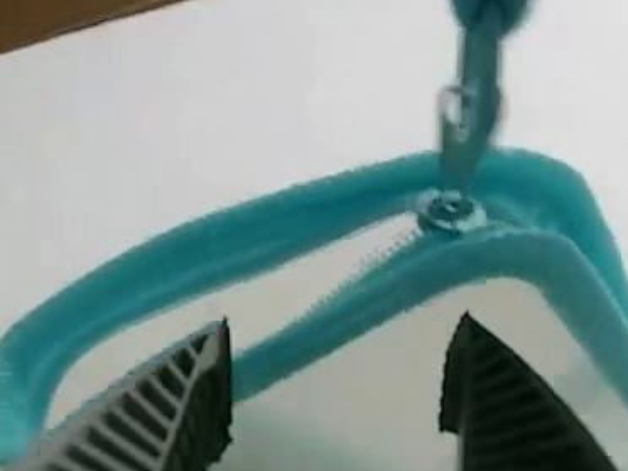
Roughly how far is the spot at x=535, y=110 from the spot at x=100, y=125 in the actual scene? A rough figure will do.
24 cm

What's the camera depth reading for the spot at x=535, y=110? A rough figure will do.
42 cm

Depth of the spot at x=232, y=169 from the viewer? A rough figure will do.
40 cm

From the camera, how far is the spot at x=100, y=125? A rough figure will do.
41 cm

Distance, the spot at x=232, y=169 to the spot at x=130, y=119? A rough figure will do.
7 cm

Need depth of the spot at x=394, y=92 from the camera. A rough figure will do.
42 cm

